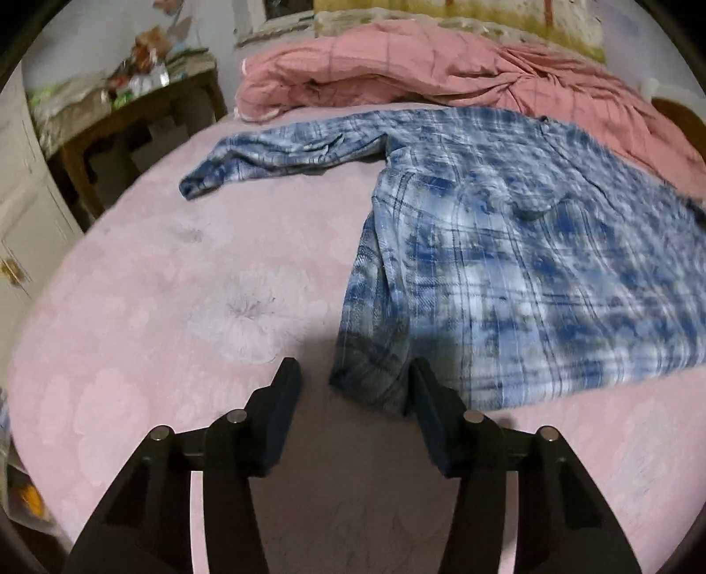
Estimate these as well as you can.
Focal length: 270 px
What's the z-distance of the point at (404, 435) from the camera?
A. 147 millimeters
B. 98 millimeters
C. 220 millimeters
B

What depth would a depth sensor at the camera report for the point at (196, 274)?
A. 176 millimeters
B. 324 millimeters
A

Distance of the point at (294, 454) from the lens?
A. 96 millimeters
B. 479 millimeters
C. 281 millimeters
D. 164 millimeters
A

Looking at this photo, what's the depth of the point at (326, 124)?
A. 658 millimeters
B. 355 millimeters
B

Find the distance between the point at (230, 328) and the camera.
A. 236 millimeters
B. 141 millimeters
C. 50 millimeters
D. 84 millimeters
B

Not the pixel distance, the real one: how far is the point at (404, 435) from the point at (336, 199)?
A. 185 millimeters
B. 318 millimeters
A

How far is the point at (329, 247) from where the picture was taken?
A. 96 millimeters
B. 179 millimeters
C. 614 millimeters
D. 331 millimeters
B

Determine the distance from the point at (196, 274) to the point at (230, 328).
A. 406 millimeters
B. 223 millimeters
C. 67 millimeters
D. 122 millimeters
C

